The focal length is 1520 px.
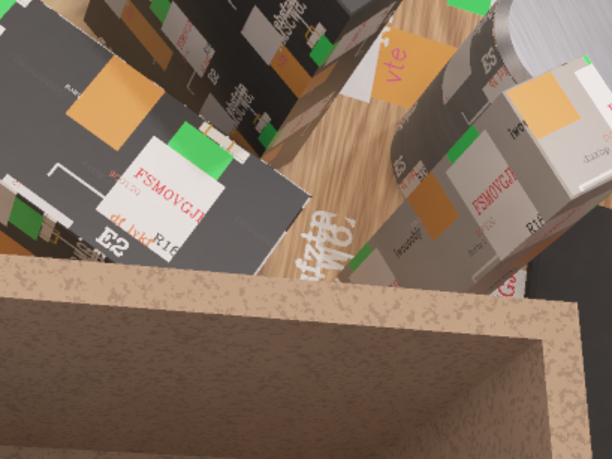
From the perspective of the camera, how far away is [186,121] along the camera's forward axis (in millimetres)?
573

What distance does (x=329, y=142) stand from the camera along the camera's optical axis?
0.67 meters

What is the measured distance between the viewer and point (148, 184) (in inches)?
22.00

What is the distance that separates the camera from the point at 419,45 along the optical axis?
2.322ft

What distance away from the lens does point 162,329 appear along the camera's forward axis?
45.5 centimetres

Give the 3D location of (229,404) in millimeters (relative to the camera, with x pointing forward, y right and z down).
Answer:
(531, -27, 61)

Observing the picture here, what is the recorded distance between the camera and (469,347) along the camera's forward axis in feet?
1.57

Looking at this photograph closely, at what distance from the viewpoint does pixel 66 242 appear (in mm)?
551

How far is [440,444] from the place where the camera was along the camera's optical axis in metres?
0.54

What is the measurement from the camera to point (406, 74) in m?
0.70

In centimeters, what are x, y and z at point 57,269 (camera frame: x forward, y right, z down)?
(43.3, -7.1, 1.2)
